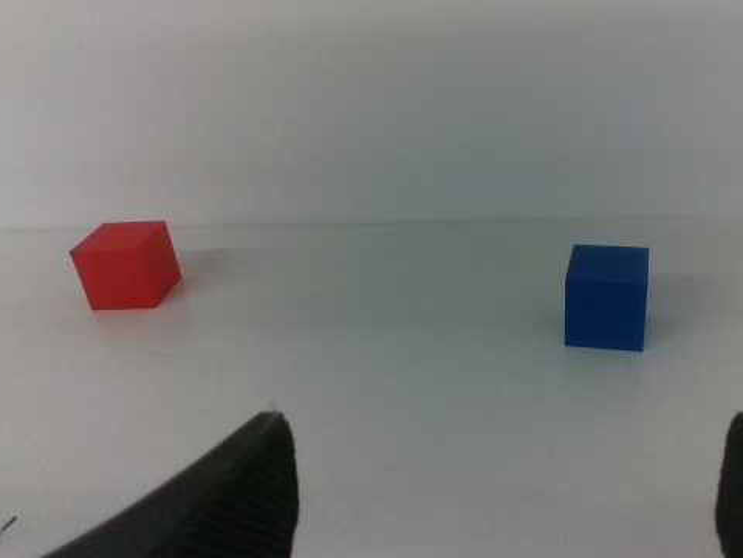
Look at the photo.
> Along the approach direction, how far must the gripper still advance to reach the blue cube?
0.316 metres.
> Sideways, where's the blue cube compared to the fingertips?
0.080 metres right, approximately.
